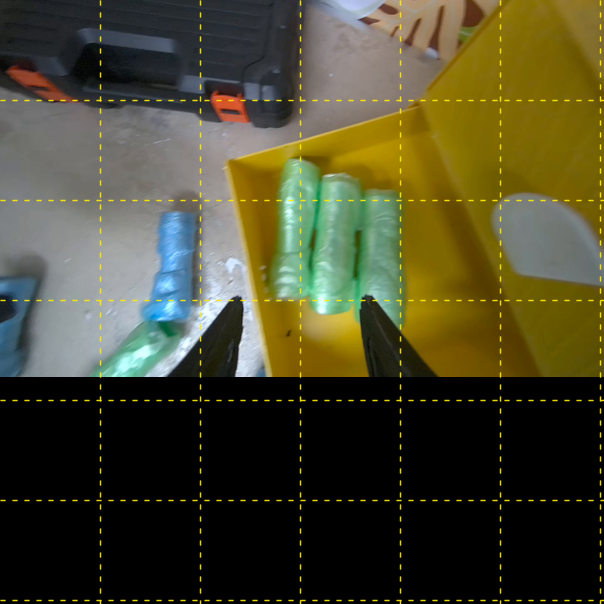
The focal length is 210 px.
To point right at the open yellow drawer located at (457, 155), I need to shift 0.098 metres right and 0.045 metres up.
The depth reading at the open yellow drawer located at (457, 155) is 0.134 metres.
